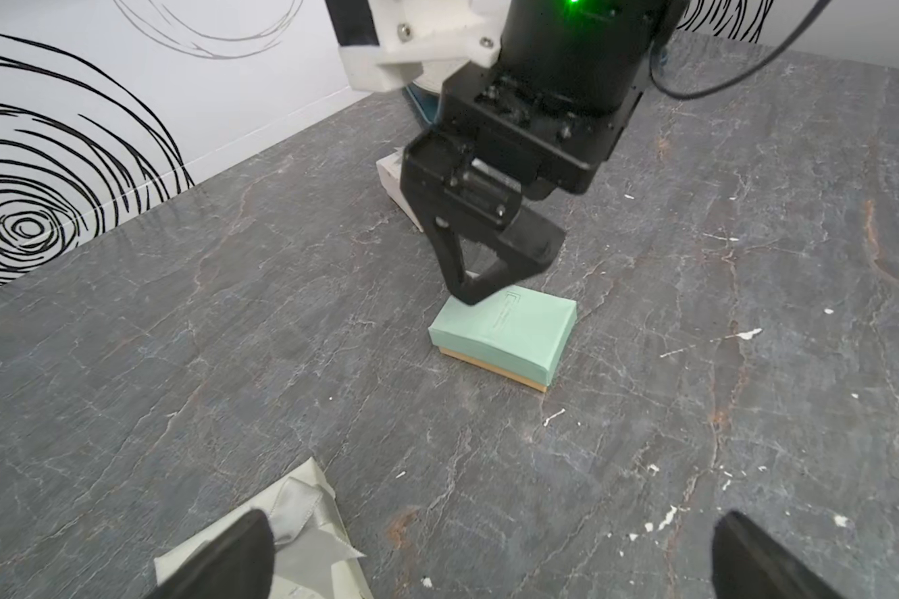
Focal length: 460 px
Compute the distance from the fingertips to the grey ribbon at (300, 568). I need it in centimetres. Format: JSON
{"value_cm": 14.1}

